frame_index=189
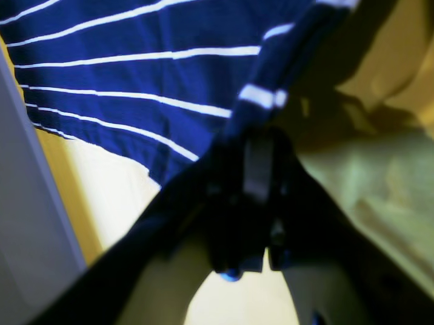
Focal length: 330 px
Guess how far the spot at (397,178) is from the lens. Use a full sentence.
The distance between the camera and the spot at (397,178) comes out to 12.2 centimetres.
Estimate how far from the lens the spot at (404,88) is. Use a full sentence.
The camera depth at the spot at (404,88) is 11.1 centimetres.
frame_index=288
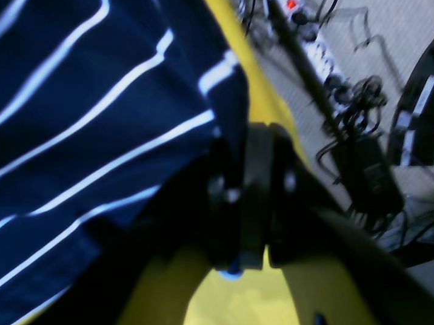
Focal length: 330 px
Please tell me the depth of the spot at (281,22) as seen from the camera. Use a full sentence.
The spot at (281,22) is at a depth of 74.5 centimetres.
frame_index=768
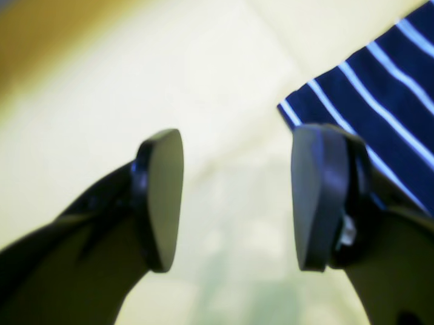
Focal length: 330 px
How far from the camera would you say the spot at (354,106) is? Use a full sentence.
The depth of the spot at (354,106) is 22.8 centimetres.
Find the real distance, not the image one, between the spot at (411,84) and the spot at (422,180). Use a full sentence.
The spot at (411,84) and the spot at (422,180) sit about 6.9 centimetres from each other.
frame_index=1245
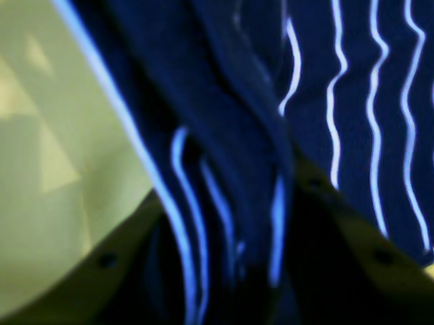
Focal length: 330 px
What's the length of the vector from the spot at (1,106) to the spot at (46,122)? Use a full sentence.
The distance separating the spot at (1,106) and the spot at (46,122) is roughly 1.4 centimetres.
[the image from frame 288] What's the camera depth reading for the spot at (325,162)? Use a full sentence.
The photo places the spot at (325,162) at a depth of 88.2 centimetres.
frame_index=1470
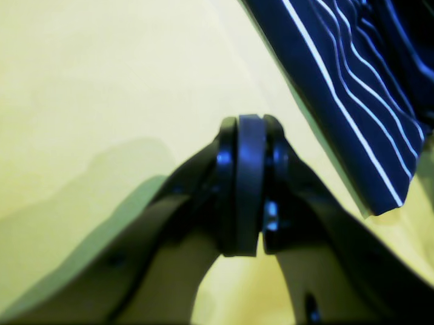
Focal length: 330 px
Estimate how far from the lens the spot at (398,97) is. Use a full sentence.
The distance between the camera and the spot at (398,97) comes out to 27.7 centimetres.
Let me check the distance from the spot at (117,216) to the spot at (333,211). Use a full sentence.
Going straight from the spot at (117,216) to the spot at (333,211) covers 9.8 centimetres.
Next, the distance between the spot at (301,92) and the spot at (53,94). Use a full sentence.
In the real scene, the spot at (301,92) and the spot at (53,94) are separated by 15.4 centimetres, point to point.
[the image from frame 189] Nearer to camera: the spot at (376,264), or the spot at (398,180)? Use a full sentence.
Of the spot at (376,264) and the spot at (398,180), the lower depth value goes to the spot at (376,264).
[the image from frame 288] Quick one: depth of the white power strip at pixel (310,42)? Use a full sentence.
The range from the camera to the white power strip at pixel (310,42) is 73.3 centimetres.
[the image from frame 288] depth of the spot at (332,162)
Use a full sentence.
The spot at (332,162) has a depth from the camera of 84.7 centimetres.
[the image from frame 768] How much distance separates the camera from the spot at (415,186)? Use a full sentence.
The range from the camera to the spot at (415,186) is 20.4 centimetres.
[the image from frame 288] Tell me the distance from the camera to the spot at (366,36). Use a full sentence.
The spot at (366,36) appears at a camera distance of 80.8 centimetres.
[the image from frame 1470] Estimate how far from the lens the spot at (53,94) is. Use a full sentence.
The distance between the camera and the spot at (53,94) comes out to 14.5 centimetres.
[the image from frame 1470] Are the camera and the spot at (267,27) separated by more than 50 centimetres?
no
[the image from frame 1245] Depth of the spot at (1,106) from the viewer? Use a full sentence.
The depth of the spot at (1,106) is 11.8 centimetres.
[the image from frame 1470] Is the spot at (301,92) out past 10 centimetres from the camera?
yes
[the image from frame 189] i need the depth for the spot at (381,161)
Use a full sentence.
Along the camera's viewing axis, the spot at (381,161) is 12.5 centimetres out.
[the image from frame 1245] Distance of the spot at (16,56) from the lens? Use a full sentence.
The distance between the lens and the spot at (16,56) is 11.6 centimetres.
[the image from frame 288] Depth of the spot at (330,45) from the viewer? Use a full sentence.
The camera is separated from the spot at (330,45) by 82.5 centimetres.
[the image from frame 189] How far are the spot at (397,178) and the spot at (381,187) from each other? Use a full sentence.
The real-world distance between the spot at (397,178) and the spot at (381,187) is approximately 0.7 centimetres.
